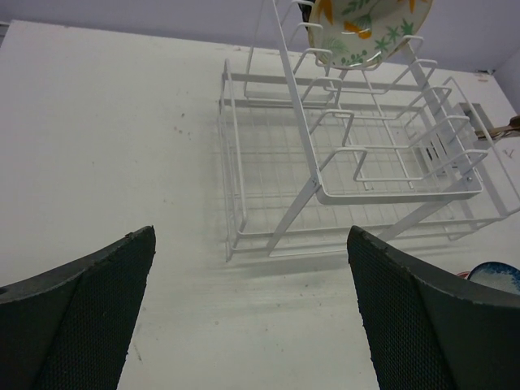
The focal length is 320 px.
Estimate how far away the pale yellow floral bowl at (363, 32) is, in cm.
34.1
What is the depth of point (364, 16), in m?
0.35
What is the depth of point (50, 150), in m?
0.47
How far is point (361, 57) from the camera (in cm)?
35.5
